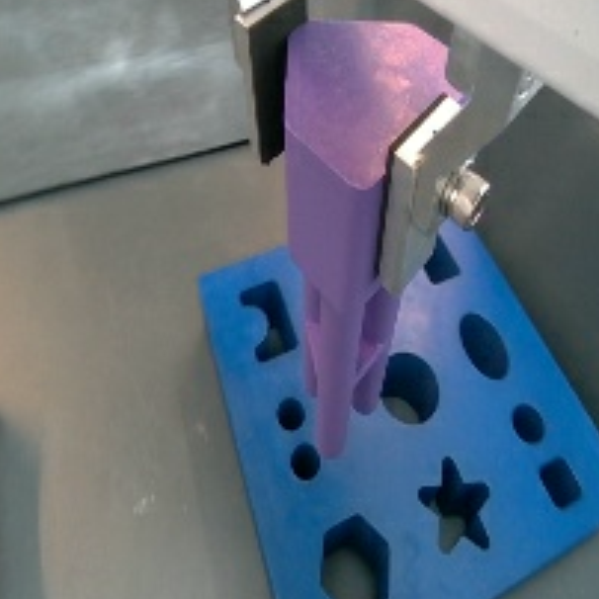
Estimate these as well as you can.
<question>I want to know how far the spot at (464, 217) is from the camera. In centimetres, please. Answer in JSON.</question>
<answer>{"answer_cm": 11}</answer>
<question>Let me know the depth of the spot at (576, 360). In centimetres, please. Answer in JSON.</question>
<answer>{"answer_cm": 35}</answer>
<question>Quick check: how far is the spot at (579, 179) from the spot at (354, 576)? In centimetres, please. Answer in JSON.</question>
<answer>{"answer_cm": 27}</answer>
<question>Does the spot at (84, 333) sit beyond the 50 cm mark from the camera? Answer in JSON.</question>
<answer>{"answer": false}</answer>
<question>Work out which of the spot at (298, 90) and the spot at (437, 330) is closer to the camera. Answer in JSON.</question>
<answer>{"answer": "spot at (298, 90)"}</answer>
